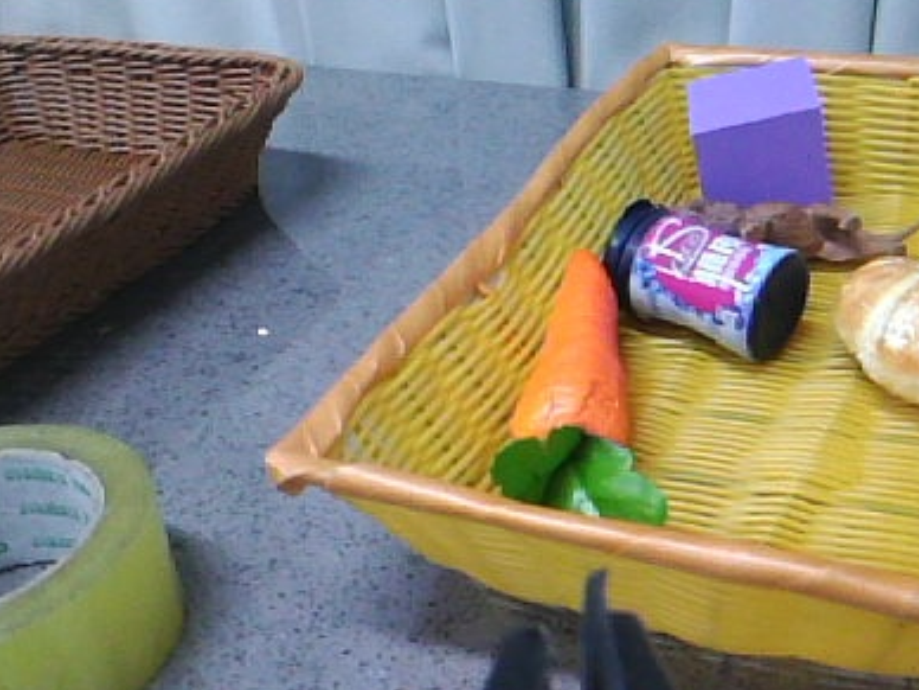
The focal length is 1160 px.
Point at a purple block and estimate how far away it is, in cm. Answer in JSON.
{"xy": [761, 131], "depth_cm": 53.2}
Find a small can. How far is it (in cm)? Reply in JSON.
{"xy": [704, 280], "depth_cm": 47.5}
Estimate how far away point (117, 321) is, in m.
0.557
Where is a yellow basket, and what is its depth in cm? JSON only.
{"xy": [799, 560], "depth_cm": 29.1}
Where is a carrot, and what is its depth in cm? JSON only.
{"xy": [572, 361], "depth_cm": 41.6}
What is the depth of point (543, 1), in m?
0.764
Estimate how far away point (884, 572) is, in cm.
28.8
